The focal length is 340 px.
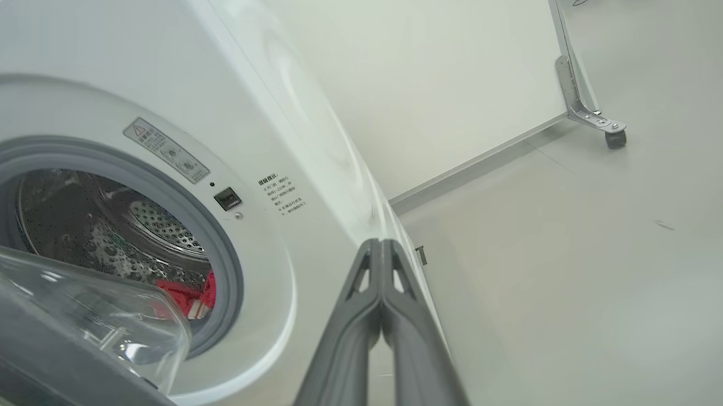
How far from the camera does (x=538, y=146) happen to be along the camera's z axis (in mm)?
968

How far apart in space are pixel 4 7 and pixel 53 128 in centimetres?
9.9

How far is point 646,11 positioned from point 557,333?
64.89 inches

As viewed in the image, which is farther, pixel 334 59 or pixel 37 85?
pixel 334 59

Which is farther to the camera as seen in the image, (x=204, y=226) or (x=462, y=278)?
(x=462, y=278)

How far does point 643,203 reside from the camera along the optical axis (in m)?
0.623

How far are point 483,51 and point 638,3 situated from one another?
1365mm

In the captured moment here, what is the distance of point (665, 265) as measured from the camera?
502mm

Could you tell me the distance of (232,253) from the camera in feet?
1.226

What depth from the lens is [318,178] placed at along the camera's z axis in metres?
0.332

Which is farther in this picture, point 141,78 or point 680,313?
point 680,313

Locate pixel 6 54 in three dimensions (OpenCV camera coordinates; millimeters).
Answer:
(-276, -116, 254)

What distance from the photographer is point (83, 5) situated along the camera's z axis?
24.6 centimetres

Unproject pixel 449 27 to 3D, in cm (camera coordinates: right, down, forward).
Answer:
(20.3, -40.6, 79.0)

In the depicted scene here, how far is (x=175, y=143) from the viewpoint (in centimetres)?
31.4

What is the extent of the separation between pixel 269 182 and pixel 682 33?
1499 mm

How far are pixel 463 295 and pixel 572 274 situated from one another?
19.7 centimetres

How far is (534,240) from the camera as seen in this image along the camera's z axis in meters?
0.685

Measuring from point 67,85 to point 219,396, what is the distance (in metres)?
0.409

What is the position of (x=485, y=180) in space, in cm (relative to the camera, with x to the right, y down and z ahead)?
(35.7, -6.5, 96.5)

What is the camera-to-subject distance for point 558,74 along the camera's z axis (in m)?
0.854

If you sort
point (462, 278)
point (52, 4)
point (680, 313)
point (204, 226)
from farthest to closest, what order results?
point (462, 278), point (680, 313), point (204, 226), point (52, 4)

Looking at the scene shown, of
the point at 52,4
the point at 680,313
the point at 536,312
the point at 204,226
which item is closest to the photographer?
the point at 52,4
